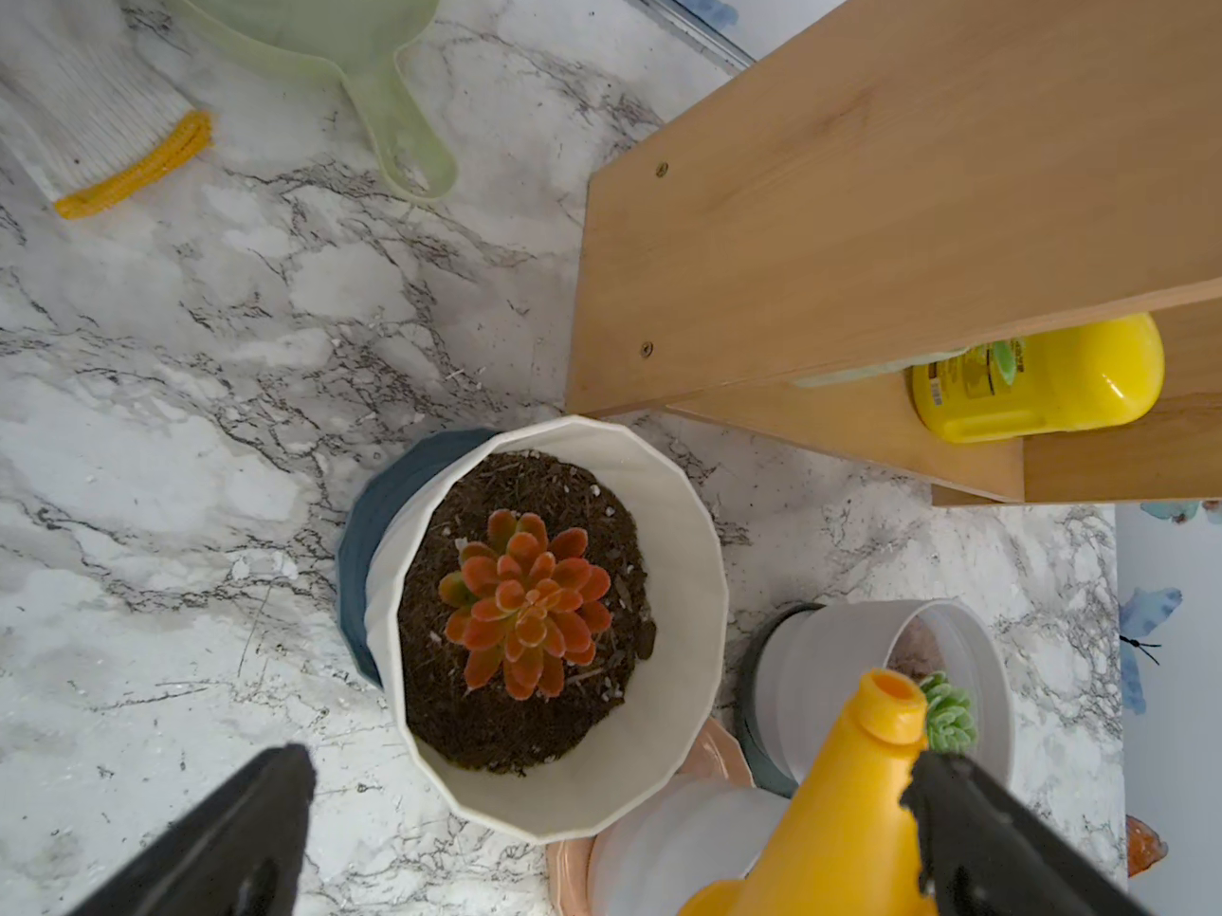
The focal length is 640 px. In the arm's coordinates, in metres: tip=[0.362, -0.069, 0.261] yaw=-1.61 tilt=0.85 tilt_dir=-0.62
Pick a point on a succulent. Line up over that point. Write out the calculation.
Succulent: at (528, 613)
Spot straight below the gripper: (397, 670)
Error right in the image ≈ 0.051 m
Error up in the image ≈ 0.013 m
Image right, in the arm's axes = (cos(yaw), sin(yaw)) = (cos(-1.61), sin(-1.61)) = (-0.039, -0.999)
Image up, in the arm's axes = (-sin(yaw), cos(yaw)) = (0.999, -0.039)
Move = error right × image right + error up × image up = 0.051 × (-0.039, -0.999) + 0.013 × (0.999, -0.039) = (0.011, -0.051) m
New position = tip + move = (0.362, -0.069) + (0.011, -0.051) = (0.373, -0.120) m
Distance to move = √(0.011² + (-0.051)²) = 0.052 m
Lined up already (within 0.02 m)? 0.052 ≥ 0.02, so no
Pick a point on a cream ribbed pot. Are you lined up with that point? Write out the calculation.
Cream ribbed pot: at (682, 649)
Spot straight below the gripper: (397, 670)
Error right in the image ≈ 0.128 m
Error up in the image ≈ -0.004 m
Image right, in the arm's axes = (cos(yaw), sin(yaw)) = (cos(-1.61), sin(-1.61)) = (-0.039, -0.999)
Image up, in the arm's axes = (-sin(yaw), cos(yaw)) = (0.999, -0.039)
Move = error right × image right + error up × image up = 0.128 × (-0.039, -0.999) + (-0.004) × (0.999, -0.039) = (-0.009, -0.128) m
New position = tip + move = (0.362, -0.069) + (-0.009, -0.128) = (0.353, -0.197) m
Distance to move = √((-0.009)² + (-0.128)²) = 0.128 m
Lined up (within 0.02 m)? 0.128 ≥ 0.02, so no
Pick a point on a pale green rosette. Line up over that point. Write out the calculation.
Pale green rosette: at (951, 714)
Spot straight below the gripper: (397, 670)
Error right in the image ≈ 0.304 m
Error up in the image ≈ -0.046 m
Image right, in the arm's axes = (cos(yaw), sin(yaw)) = (cos(-1.61), sin(-1.61)) = (-0.039, -0.999)
Image up, in the arm's axes = (-sin(yaw), cos(yaw)) = (0.999, -0.039)
Move = error right × image right + error up × image up = 0.304 × (-0.039, -0.999) + (-0.046) × (0.999, -0.039) = (-0.058, -0.302) m
New position = tip + move = (0.362, -0.069) + (-0.058, -0.302) = (0.304, -0.371) m
Distance to move = √((-0.058)² + (-0.302)²) = 0.308 m
Lined up already (within 0.02 m)? 0.308 ≥ 0.02, so no
